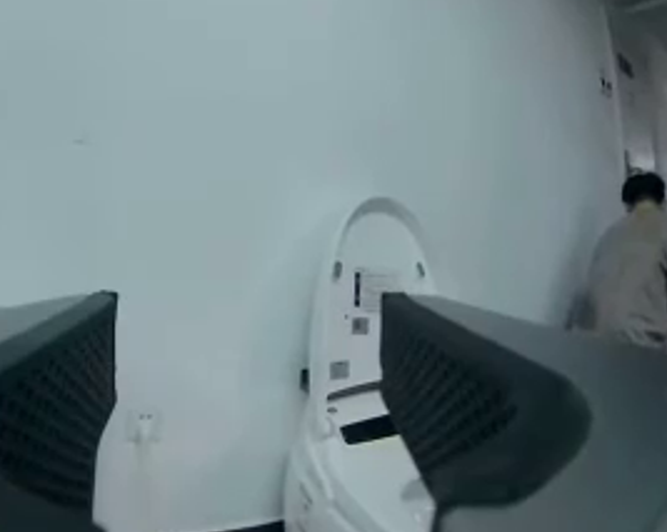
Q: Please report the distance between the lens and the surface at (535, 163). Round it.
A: about 1.49 m
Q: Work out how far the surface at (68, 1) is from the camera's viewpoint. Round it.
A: about 0.51 m
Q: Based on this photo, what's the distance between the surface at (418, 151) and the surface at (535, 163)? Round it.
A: about 0.71 m
